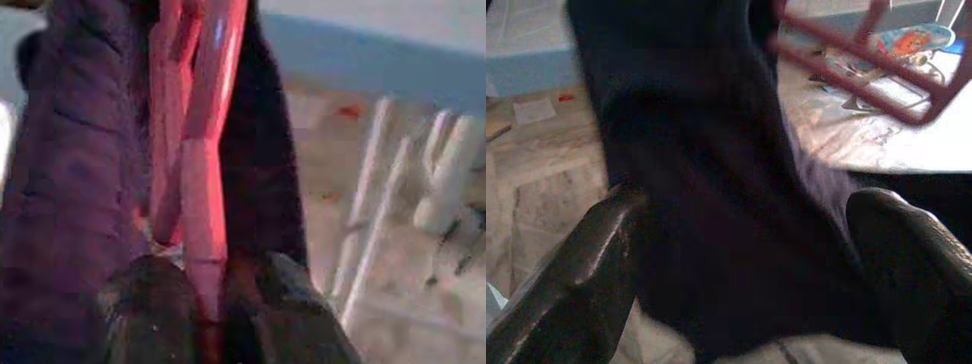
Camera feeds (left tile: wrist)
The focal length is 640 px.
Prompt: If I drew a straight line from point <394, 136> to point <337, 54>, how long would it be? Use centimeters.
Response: about 45.6 centimeters

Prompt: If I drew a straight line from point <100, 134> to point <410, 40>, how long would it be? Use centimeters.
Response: about 32.4 centimeters

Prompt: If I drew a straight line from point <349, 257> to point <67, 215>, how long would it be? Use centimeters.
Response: about 86.6 centimeters

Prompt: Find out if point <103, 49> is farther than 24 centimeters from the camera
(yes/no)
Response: no

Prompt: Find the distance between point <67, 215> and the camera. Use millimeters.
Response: about 149 millimeters

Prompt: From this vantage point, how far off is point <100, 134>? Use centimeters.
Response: about 15.8 centimeters

